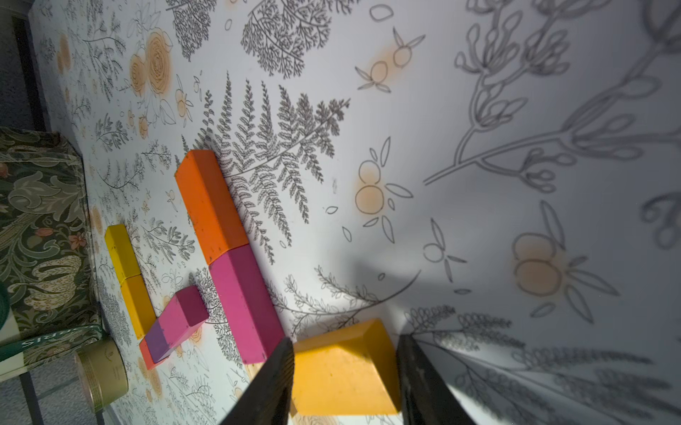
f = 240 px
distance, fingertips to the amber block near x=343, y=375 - 1.2 cm
